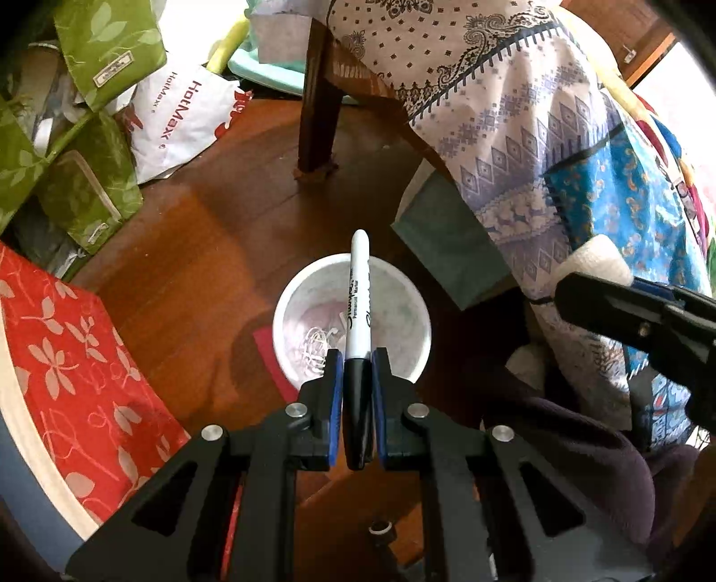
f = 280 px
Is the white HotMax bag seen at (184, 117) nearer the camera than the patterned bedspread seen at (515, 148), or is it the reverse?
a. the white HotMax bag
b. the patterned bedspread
b
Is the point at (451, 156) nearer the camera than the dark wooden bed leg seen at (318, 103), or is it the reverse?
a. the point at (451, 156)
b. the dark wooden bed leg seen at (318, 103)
a
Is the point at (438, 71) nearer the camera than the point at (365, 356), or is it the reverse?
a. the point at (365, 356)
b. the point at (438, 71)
a
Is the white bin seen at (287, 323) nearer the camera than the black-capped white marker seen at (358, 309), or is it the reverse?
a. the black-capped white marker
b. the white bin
a
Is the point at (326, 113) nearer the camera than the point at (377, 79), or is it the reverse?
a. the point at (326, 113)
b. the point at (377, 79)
b
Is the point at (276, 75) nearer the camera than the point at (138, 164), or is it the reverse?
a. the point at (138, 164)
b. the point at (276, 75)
a
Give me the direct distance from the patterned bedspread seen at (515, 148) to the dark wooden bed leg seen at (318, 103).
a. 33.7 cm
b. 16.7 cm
a
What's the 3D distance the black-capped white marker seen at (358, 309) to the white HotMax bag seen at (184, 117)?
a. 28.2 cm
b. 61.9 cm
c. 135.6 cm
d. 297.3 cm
b
